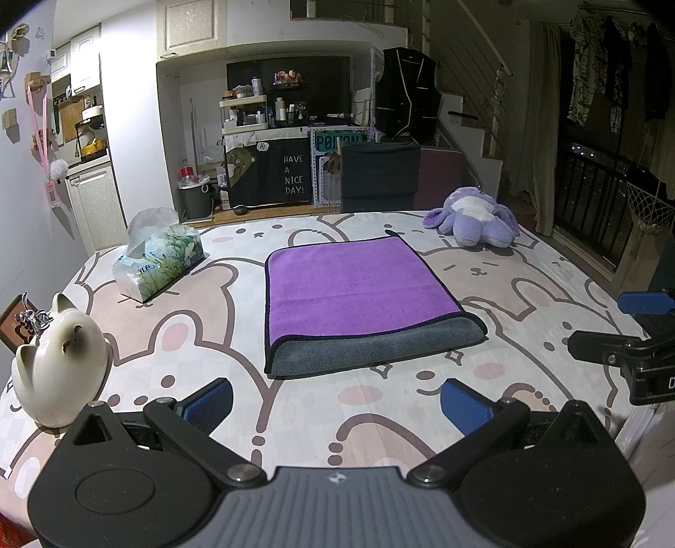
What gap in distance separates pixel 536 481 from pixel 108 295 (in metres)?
0.675

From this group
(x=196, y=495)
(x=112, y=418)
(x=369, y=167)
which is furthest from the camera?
(x=369, y=167)

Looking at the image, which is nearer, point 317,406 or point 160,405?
point 160,405

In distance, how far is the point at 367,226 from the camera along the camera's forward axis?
0.721 m

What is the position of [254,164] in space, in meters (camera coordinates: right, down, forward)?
(-0.579, -1.015, 2.009)

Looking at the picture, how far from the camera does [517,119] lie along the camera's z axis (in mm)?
2265

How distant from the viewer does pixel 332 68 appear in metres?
1.937

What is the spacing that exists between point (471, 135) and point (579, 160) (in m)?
1.195

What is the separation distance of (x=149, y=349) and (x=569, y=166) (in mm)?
3366

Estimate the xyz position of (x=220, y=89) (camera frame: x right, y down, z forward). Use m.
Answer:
(-0.895, -1.689, 1.884)

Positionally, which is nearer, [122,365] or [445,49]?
[122,365]

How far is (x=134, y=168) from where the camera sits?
171.7 cm

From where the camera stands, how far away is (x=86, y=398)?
30.0 cm

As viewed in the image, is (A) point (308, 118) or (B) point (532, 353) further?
(A) point (308, 118)

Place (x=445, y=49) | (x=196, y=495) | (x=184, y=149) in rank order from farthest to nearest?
(x=184, y=149) > (x=445, y=49) > (x=196, y=495)

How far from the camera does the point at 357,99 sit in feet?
6.569

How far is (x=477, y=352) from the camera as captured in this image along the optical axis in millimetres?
396

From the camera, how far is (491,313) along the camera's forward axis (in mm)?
461

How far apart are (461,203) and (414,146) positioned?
77.9 centimetres

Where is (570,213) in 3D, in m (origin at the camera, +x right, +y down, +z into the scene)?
(2.263, -0.911, 2.327)

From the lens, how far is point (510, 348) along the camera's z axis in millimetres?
399

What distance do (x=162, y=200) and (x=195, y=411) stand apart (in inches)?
91.12

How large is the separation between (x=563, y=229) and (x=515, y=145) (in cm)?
95.0
